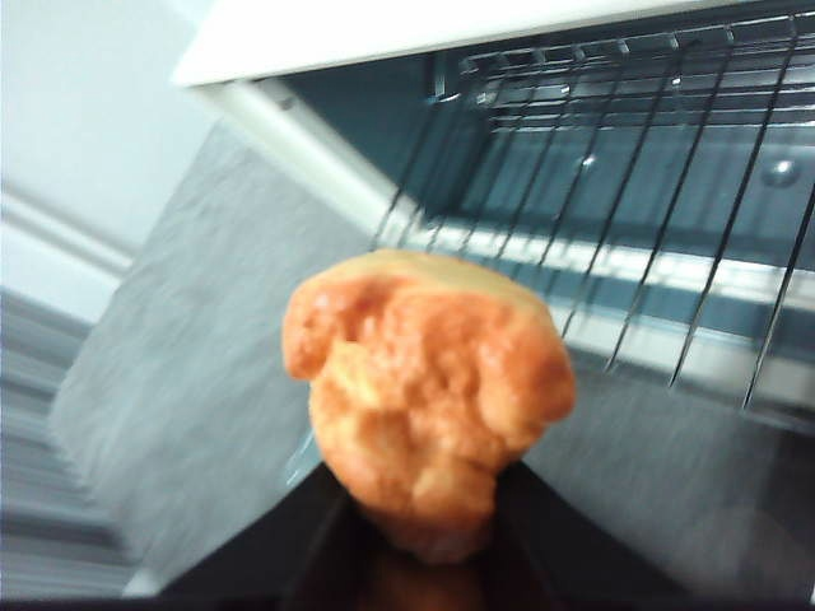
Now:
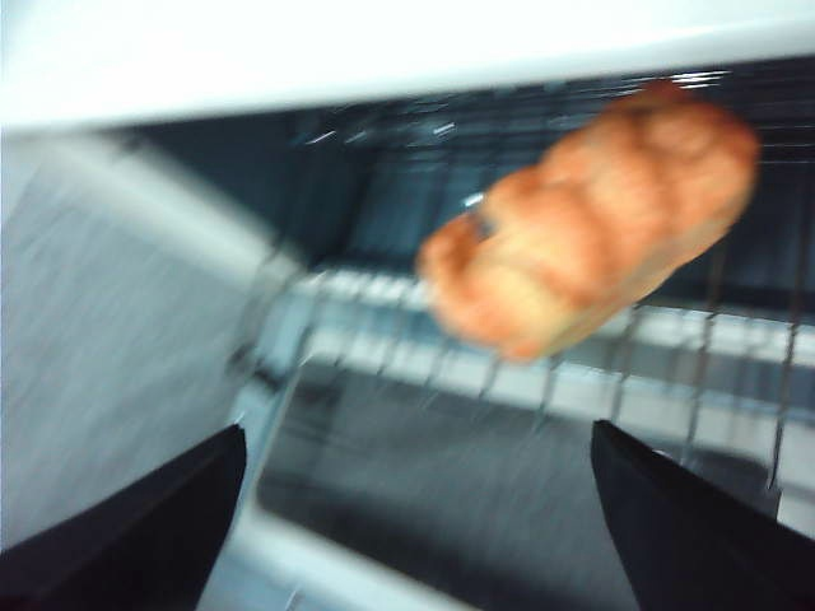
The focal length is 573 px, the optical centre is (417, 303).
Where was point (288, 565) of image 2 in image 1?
hidden
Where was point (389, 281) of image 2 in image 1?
[492, 237]
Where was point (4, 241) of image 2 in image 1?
[171, 204]
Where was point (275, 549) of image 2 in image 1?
hidden
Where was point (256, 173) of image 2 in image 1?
[382, 132]
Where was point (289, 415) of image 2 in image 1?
hidden
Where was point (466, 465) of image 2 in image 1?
hidden
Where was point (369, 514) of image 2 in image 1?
hidden
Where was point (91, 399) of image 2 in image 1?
[234, 338]
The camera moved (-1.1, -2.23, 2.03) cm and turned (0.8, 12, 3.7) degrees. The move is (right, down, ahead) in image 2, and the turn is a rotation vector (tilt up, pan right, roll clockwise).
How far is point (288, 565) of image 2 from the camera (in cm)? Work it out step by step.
Match in image 1: hidden, so can't triangulate
Depth by eye ~ 30.9 cm
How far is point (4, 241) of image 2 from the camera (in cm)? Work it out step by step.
Match in image 1: (171, 204)
Lens distortion: small
Corrected for the turn = (171, 204) rotated by (-0.8, -12, -3.7) degrees = (6, 223)
Disparity in y = 223 - 241 = -18 px
Pixels from centre = 223 - 303 = -80 px
Depth = (focal length * move down - pixels from centre * move ahead) / disparity = (573 * (-2.23) - (-80) * 2.03) / (-18) = (-1277.79 - (-162.4)) / (-18) = -1115.39 / (-18) = 62.0 cm
